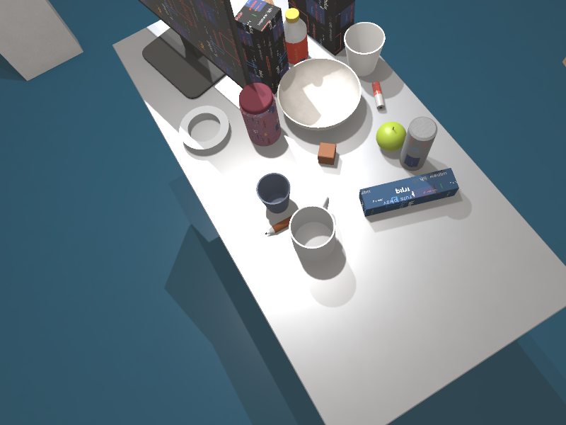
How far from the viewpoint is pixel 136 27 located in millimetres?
2415

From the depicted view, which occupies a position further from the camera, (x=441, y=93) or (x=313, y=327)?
(x=441, y=93)

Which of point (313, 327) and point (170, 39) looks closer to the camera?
point (313, 327)

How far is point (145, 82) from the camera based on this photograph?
3.663ft

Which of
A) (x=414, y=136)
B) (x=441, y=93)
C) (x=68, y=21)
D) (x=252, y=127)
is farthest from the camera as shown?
(x=68, y=21)

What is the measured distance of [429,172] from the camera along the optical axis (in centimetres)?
95.2

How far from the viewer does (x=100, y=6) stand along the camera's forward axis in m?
2.497

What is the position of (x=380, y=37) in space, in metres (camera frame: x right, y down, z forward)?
(0.218, -0.388, 0.998)

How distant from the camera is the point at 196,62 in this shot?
1.110 meters

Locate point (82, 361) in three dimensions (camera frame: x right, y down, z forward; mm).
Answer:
(-804, 597, 1797)

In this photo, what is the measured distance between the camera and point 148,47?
45.04 inches

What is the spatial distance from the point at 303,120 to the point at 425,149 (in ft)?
0.945

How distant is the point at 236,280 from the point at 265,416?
1.721 feet

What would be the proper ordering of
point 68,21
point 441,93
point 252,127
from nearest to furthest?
1. point 252,127
2. point 441,93
3. point 68,21

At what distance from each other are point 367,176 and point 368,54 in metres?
0.263

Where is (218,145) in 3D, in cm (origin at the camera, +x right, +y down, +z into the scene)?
(-14.6, -15.0, 100.8)

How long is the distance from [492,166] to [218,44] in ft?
4.762

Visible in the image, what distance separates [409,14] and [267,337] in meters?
1.717

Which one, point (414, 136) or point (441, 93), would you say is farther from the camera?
point (441, 93)

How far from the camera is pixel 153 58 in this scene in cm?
112.9

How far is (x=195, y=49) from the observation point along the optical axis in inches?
42.72

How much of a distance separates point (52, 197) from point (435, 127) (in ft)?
6.057

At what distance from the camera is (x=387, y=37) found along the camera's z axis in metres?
2.222
